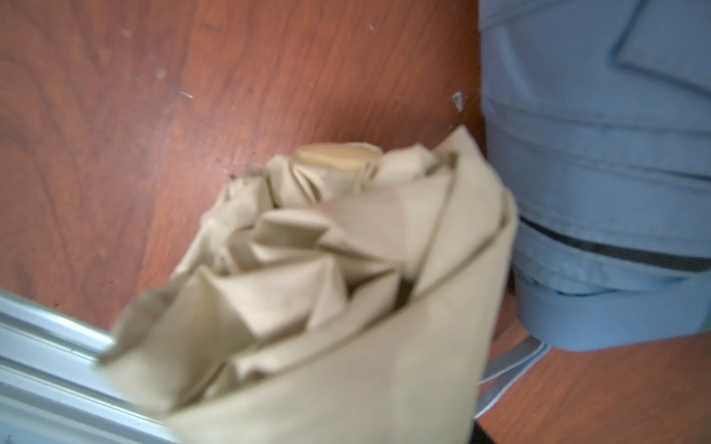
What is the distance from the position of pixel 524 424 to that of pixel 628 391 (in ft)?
0.174

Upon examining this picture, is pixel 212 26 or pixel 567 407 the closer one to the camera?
pixel 212 26

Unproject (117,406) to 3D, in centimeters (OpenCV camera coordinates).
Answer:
(-12.2, 9.6, 13.5)

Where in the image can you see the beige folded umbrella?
(345, 288)

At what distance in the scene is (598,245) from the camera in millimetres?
67

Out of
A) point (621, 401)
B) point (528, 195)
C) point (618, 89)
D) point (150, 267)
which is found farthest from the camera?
point (621, 401)

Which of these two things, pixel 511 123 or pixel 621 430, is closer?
pixel 511 123

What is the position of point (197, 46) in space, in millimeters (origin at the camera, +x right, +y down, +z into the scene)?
(-45, -50, 78)

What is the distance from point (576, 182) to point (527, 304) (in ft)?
0.160

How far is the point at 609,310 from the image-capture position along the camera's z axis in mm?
76

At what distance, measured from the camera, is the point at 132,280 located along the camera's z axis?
0.352 feet

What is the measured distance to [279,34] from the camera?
76 millimetres

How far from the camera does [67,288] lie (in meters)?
0.109

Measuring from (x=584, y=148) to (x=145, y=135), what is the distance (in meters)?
0.128

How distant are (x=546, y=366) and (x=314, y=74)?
162mm

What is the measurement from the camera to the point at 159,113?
8.4 cm

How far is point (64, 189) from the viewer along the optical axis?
9.4cm

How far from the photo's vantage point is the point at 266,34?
0.076 meters
